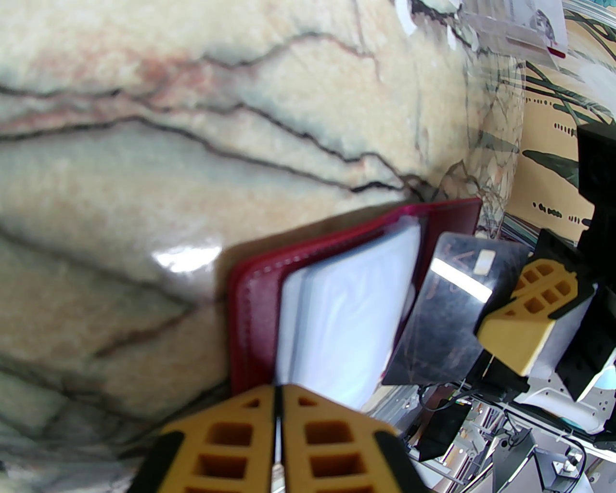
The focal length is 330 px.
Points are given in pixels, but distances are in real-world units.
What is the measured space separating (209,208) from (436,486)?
569.3 cm

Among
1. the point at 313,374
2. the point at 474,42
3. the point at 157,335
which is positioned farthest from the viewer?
the point at 474,42

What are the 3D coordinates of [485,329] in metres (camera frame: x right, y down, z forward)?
(0.096, 0.043, 0.120)

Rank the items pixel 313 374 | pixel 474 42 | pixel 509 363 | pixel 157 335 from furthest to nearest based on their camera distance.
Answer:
pixel 474 42, pixel 509 363, pixel 313 374, pixel 157 335

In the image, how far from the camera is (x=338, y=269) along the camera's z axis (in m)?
0.08

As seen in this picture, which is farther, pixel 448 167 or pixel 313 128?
pixel 448 167

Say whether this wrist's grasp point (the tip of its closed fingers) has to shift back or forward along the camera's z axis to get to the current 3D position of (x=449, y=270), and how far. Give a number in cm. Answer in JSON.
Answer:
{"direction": "forward", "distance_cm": 2.1}

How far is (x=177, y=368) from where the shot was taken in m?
0.07

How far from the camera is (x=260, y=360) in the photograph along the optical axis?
8.0 cm

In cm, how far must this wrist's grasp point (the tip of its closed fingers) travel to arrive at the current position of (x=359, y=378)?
4.9

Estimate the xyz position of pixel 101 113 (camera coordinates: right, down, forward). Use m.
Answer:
(-0.027, -0.019, 0.040)

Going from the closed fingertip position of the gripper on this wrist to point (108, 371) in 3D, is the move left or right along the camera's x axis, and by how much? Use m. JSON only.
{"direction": "left", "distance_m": 0.030}

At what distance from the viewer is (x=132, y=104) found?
0.142ft

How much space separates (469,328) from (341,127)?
0.365ft

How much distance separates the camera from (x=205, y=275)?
66 millimetres

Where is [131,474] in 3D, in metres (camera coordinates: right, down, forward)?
(-0.045, 0.072, 0.068)

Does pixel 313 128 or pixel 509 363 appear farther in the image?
pixel 509 363

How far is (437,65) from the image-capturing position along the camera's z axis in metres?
0.11

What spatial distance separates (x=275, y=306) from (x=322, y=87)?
0.176 ft

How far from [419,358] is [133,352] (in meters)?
0.13

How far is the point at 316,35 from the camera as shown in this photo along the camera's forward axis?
0.06 m

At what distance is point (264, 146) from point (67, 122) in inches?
1.56

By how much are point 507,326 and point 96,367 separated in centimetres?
15.3

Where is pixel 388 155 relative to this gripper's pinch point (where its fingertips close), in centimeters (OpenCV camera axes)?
(4.2, -7.3, 0.9)

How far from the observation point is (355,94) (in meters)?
0.08

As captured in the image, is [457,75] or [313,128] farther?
[457,75]

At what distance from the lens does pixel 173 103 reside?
48 millimetres
